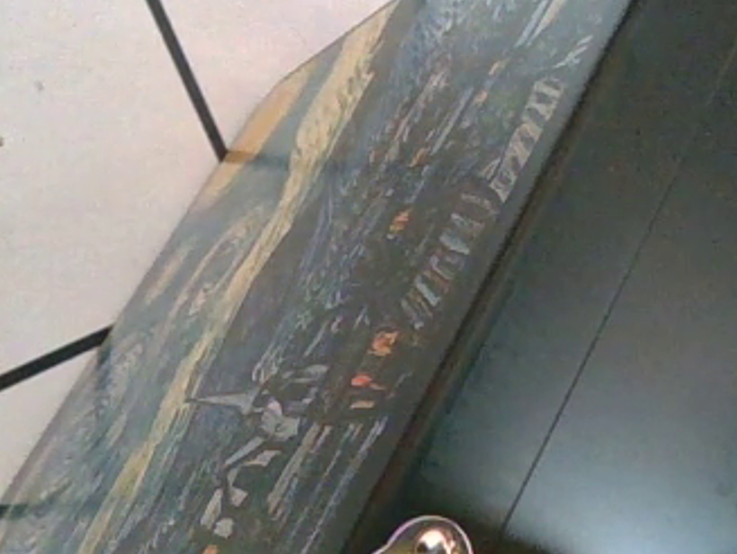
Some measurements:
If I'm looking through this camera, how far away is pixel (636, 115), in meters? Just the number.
0.10
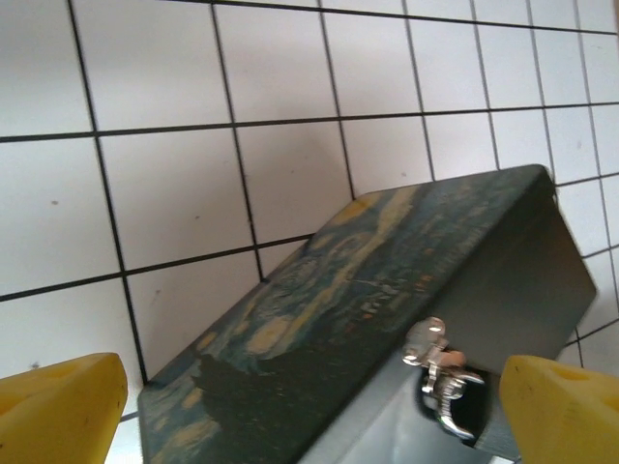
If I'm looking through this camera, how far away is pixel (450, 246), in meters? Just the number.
0.18
